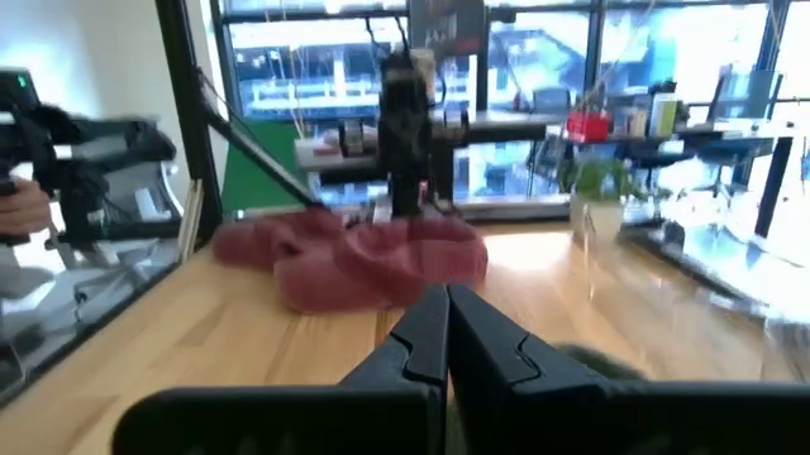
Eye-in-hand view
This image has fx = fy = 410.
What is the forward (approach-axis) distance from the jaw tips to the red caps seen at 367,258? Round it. 14 inches
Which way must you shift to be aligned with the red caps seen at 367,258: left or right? left
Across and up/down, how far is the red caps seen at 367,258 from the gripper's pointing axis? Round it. left 3 inches and down 6 inches
